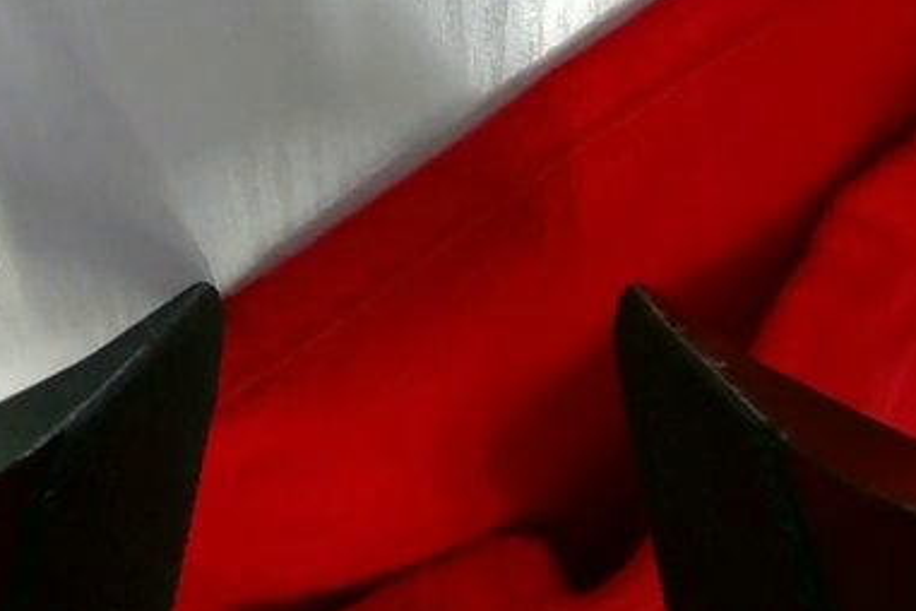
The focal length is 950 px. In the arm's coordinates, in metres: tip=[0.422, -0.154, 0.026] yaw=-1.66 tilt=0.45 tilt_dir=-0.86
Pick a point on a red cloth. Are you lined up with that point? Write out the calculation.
Red cloth: pixel (419, 576)
Going straight down, the gripper lands at: (401, 276)
Offset right in the image ≈ 0.003 m
Offset up in the image ≈ -0.080 m
Image right, in the arm's axes = (cos(yaw), sin(yaw)) = (cos(-1.66), sin(-1.66)) = (-0.089, -0.996)
Image up, in the arm's axes = (-sin(yaw), cos(yaw)) = (0.996, -0.089)
Move = offset right × image right + offset up × image up = 0.003 × (-0.089, -0.996) + (-0.080) × (0.996, -0.089) = (-0.080, 0.004) m
Goal = tip + move = (0.422, -0.154) + (-0.080, 0.004) = (0.342, -0.150) m
Length of the move = √((-0.080)² + 0.004²) = 0.080 m
Lined up (within 0.02 m)? 0.080 ≥ 0.02, so no
